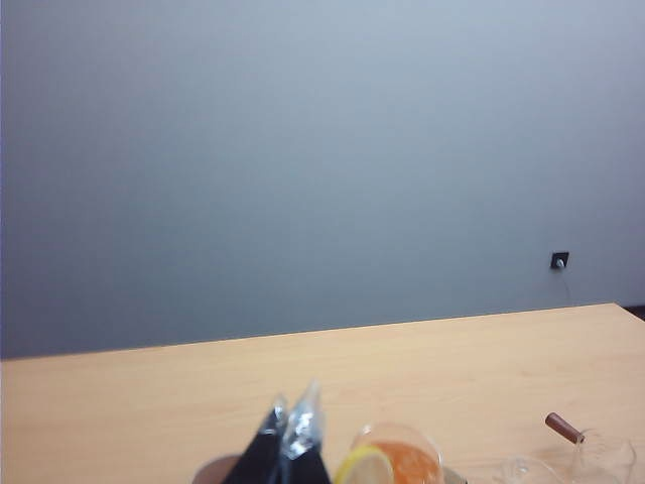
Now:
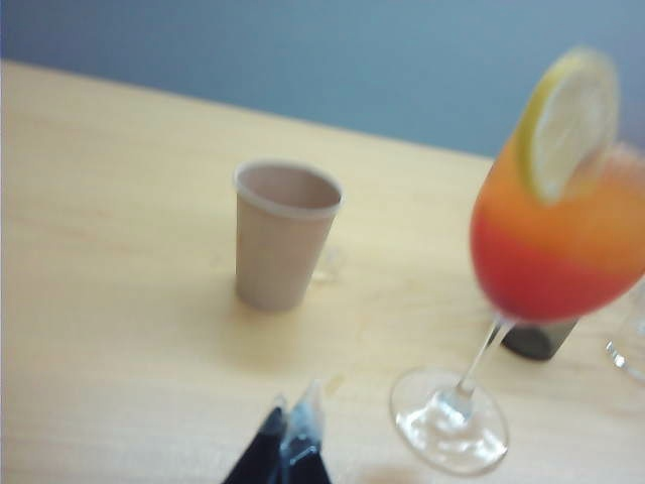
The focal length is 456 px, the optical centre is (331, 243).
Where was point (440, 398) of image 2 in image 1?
out of view
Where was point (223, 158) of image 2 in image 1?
[179, 415]
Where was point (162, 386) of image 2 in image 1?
out of view
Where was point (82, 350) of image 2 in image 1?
out of view
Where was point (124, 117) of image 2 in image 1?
[92, 396]
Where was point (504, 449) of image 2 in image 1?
out of view
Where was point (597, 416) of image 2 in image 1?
out of view
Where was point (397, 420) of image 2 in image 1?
out of view
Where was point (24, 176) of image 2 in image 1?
out of view
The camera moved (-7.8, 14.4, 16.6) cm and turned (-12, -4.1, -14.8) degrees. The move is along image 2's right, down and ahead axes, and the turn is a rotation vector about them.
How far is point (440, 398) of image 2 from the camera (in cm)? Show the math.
Match in image 1: out of view, so can't triangulate
Depth by eye ~ 29.1 cm
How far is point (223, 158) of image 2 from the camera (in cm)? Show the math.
Match in image 1: (179, 415)
Lens distortion: small
With the camera's turn undone = (179, 415) rotated by (12, 4.1, 14.8) degrees = (196, 274)
Parallax in y = 274 - 158 = 116 px
Pixels from centre = 274 - 243 = 31 px
Depth = (focal length * move down - pixels from centre * move ahead) / parallax = (456 * 14.4 - 31 * 16.6) / 116 = (6566.4 - 514.6) / 116 = 6051.8 / 116 = 52.2 cm
